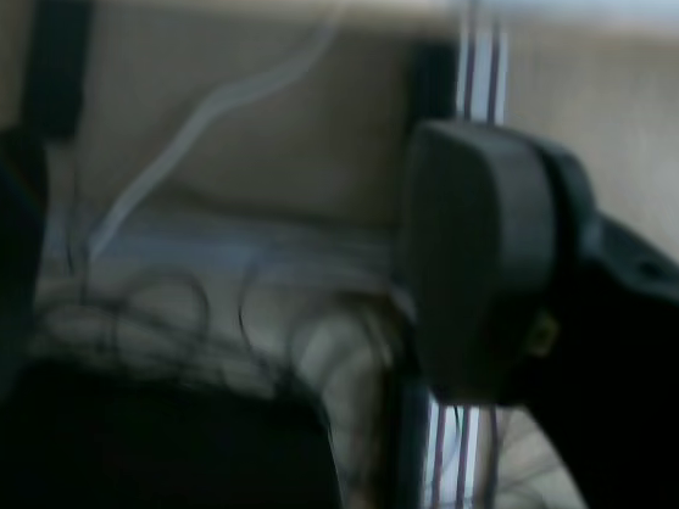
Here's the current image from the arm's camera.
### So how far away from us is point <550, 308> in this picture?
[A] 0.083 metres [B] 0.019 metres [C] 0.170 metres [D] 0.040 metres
[A]

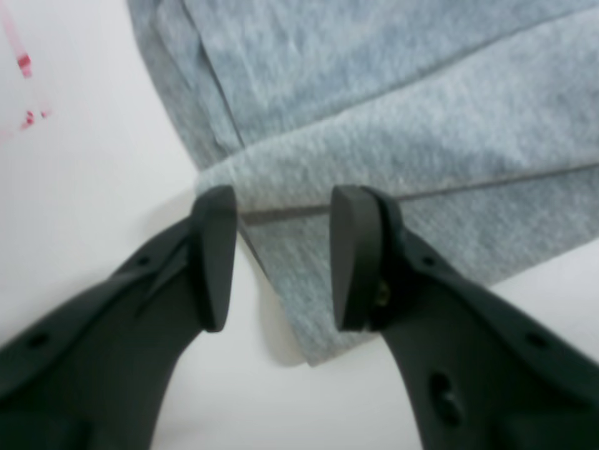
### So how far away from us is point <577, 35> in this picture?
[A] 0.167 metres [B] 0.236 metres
[A]

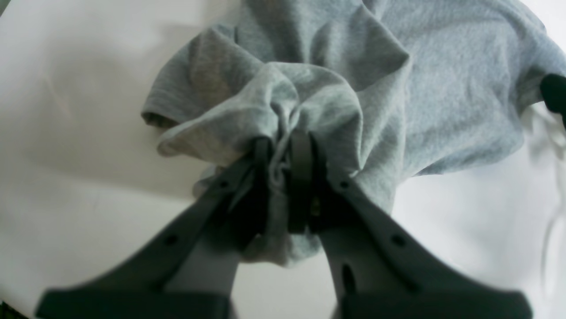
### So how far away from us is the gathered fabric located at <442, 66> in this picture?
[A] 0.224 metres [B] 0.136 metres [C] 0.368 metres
[A]

